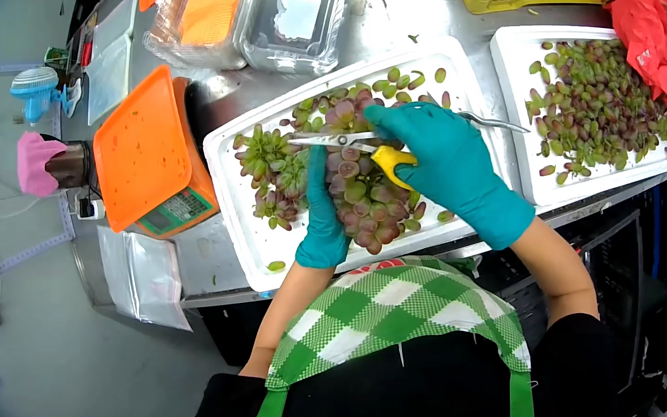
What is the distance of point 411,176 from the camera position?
23.8 centimetres

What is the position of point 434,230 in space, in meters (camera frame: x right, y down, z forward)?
(0.152, 0.034, 0.418)

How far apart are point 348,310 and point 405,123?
0.152 m

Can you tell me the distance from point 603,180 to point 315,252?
1.720 ft

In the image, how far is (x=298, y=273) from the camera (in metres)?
0.329

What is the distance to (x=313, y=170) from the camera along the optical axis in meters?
0.277

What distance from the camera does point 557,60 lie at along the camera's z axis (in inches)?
13.17

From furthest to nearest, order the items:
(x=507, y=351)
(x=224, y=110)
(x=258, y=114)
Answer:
1. (x=224, y=110)
2. (x=258, y=114)
3. (x=507, y=351)

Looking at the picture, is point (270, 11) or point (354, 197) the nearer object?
point (354, 197)

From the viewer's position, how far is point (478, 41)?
388 mm

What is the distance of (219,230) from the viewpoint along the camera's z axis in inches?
22.14

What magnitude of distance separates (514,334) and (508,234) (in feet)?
0.288

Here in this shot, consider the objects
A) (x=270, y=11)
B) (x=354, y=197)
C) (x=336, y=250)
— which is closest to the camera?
(x=354, y=197)

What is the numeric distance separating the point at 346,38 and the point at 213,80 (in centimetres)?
28.7

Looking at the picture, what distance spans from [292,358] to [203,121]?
50.1 cm

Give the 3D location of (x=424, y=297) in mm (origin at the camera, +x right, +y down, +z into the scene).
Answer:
(66, 66, 197)

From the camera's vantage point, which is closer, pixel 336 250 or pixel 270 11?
pixel 336 250

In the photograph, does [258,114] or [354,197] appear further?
[258,114]

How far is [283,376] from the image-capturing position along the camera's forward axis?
0.184 meters

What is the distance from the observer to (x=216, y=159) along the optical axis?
48.2cm

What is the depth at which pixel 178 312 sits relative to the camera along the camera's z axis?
608 millimetres

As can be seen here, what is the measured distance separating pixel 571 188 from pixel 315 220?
432 millimetres

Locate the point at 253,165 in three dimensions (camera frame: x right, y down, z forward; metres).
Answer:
(-0.125, -0.065, 0.431)
